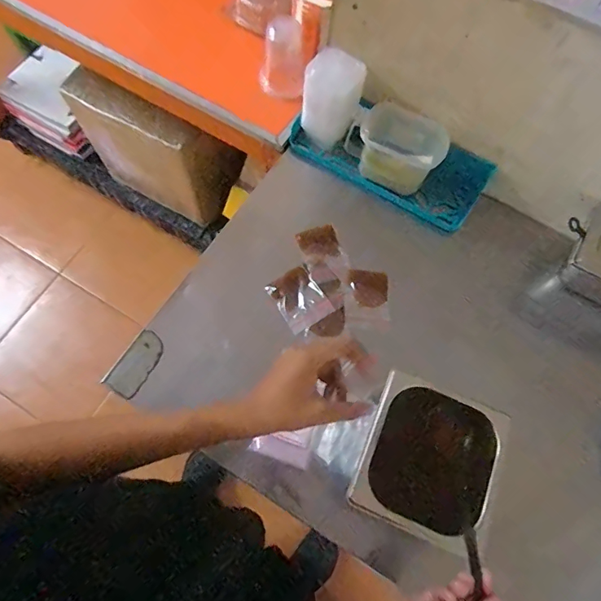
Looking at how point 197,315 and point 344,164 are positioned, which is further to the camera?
point 344,164

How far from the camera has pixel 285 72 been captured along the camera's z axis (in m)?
0.812

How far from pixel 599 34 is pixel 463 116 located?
7.68 inches

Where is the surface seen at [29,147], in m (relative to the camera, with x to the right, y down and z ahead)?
(-0.913, -0.515, 1.551)

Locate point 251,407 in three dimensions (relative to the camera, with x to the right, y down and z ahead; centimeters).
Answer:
(-4.8, 10.4, 44.8)

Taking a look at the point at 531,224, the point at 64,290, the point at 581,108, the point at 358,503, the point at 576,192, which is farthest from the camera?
the point at 64,290

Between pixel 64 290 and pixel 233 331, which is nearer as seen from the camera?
pixel 233 331

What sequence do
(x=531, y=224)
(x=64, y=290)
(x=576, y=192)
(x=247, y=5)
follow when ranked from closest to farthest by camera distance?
1. (x=576, y=192)
2. (x=531, y=224)
3. (x=247, y=5)
4. (x=64, y=290)

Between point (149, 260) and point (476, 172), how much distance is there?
4.033ft

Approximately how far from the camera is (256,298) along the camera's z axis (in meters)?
0.708

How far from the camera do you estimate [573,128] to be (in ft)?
2.008

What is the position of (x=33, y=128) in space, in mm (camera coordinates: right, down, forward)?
(-828, -535, 1428)

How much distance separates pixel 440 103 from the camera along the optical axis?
68.2cm

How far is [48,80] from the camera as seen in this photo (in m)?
1.497

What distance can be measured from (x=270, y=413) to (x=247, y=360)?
227mm

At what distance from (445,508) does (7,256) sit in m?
1.678

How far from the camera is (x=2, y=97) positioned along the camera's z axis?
1415 mm

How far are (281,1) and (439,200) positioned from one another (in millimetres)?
474

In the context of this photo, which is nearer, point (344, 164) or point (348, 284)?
point (348, 284)

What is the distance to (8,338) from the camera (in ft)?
4.943

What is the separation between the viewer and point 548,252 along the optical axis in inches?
29.29

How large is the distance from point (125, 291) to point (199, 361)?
42.64 inches

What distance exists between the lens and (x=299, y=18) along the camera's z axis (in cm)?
81.0
